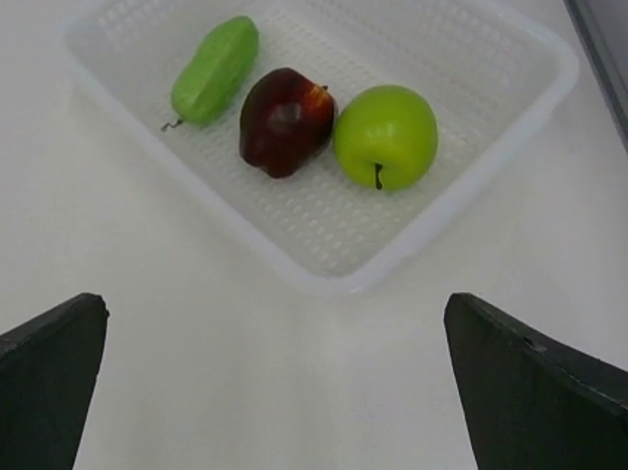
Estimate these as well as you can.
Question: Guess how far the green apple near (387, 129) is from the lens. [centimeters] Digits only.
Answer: 41.9

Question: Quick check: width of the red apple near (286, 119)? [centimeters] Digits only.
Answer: 7.1

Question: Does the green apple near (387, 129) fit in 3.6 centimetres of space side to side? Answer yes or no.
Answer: no

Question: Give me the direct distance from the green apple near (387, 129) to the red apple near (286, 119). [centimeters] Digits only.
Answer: 7.7

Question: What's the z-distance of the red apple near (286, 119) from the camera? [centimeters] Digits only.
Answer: 43.8

